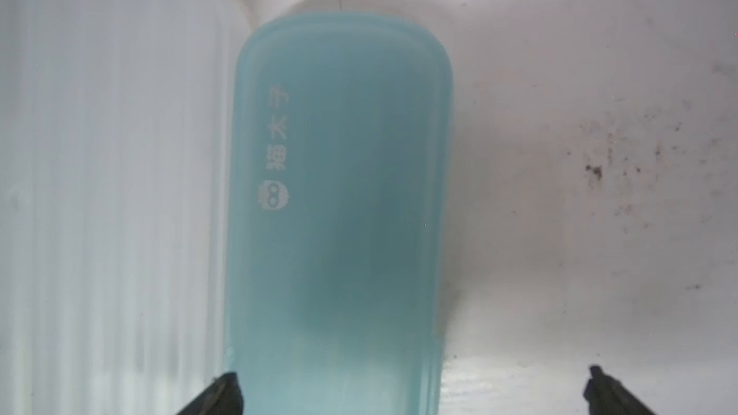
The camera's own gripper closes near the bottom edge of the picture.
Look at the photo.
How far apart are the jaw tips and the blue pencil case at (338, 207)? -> 2.1 in.
